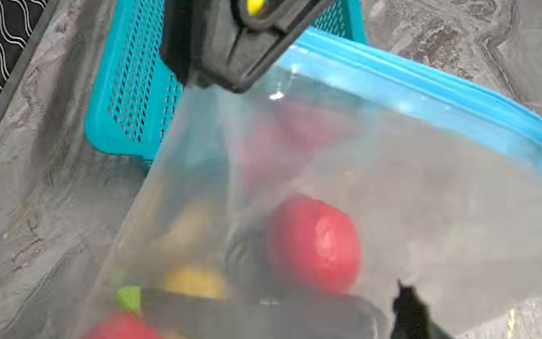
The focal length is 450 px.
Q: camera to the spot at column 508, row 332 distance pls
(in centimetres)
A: 44.5 cm
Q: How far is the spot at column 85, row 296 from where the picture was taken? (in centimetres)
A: 43.5 cm
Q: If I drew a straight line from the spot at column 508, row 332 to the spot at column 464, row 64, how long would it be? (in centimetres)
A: 27.0 cm
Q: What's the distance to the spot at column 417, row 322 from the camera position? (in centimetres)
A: 10.4 cm
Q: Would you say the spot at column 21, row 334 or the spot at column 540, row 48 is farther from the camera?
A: the spot at column 540, row 48
